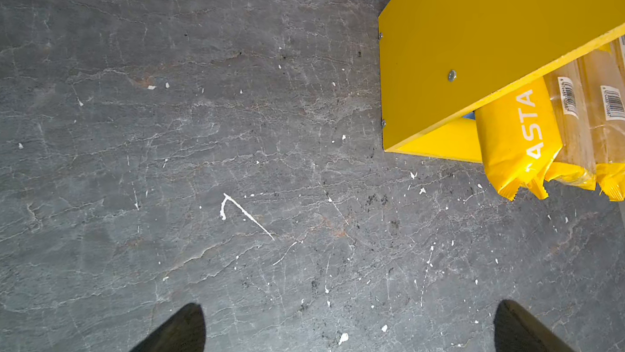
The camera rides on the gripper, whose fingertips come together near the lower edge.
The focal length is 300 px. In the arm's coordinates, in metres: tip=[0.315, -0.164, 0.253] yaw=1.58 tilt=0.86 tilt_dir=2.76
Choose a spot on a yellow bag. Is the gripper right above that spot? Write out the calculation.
Yellow bag: at (515, 122)
Where the gripper would land: (252, 278)
Error right in the picture ≈ 0.182 m
Error up in the picture ≈ 0.119 m
Picture right, in the arm's axes = (cos(yaw), sin(yaw)) = (cos(1.58), sin(1.58)) = (-0.009, 1.000)
Picture up, in the arm's axes = (-sin(yaw), cos(yaw)) = (-1.000, -0.009)
Move = error right * picture right + error up * picture up = 0.182 * (-0.009, 1.000) + 0.119 * (-1.000, -0.009) = (-0.121, 0.181) m
Goal = tip + move = (0.315, -0.164) + (-0.121, 0.181) = (0.194, 0.017) m
Distance to move = sqrt((-0.121)^2 + 0.181^2) = 0.218 m
Lined up (within 0.02 m)? 0.218 >= 0.02, so no
